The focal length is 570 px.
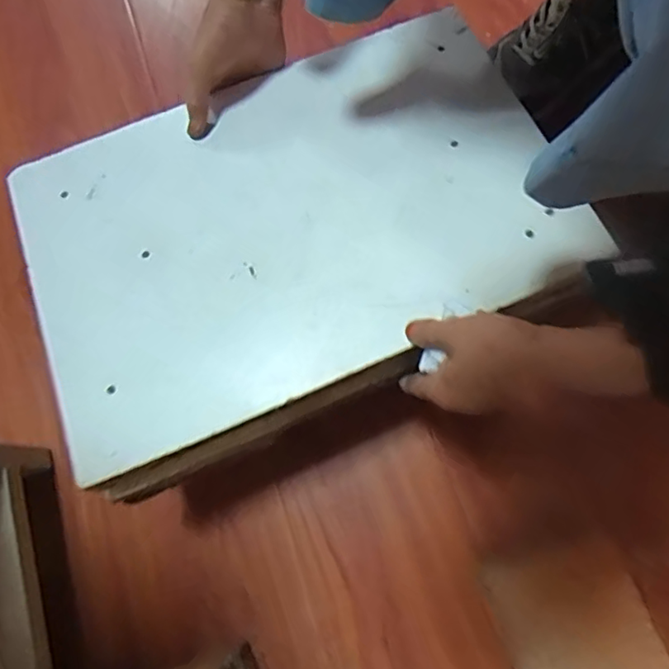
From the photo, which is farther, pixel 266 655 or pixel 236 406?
pixel 266 655

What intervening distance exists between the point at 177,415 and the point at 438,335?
20.3cm

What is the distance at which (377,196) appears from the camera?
47.6cm

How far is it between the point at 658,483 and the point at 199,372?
1.506ft

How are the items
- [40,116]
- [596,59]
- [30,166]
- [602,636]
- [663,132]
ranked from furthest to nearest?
[40,116] → [596,59] → [30,166] → [602,636] → [663,132]

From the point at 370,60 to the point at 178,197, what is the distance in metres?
0.218

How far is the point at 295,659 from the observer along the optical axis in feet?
1.813

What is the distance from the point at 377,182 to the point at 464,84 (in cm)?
12.7

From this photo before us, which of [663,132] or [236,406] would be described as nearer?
[663,132]

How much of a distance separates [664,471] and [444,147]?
0.391m

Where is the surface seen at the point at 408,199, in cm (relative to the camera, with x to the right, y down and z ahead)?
(6.4, -11.5, 47.4)

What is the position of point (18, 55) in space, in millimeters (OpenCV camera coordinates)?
(-425, -379, 786)

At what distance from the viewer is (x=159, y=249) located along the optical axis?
1.611ft

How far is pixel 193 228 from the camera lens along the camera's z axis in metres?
0.498

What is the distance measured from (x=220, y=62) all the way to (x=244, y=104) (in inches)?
1.66

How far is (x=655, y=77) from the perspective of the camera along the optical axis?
0.768 feet

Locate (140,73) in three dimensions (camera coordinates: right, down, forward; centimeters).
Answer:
(-25.0, -34.1, 74.3)

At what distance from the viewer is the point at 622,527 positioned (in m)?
0.550

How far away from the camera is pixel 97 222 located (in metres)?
0.503

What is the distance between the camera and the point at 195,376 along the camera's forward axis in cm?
44.5

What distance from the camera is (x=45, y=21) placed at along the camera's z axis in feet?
2.633

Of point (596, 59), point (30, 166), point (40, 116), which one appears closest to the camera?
point (30, 166)
